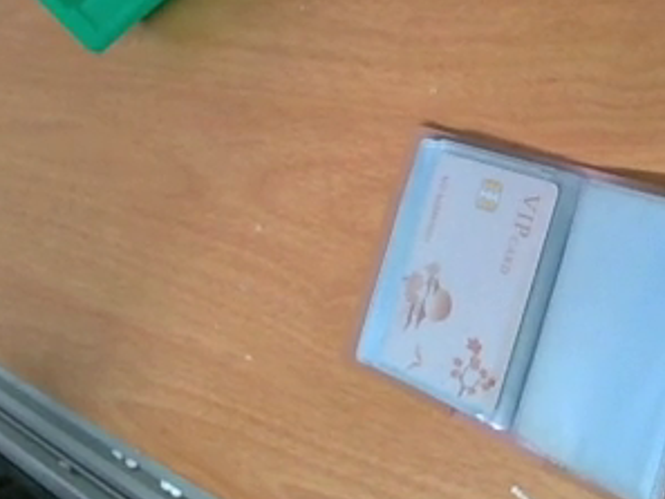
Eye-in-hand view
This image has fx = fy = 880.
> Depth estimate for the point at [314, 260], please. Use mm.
404
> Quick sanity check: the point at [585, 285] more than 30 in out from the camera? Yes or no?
no
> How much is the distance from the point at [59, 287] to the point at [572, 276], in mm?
342
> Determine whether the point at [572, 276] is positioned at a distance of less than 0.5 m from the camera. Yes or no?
yes
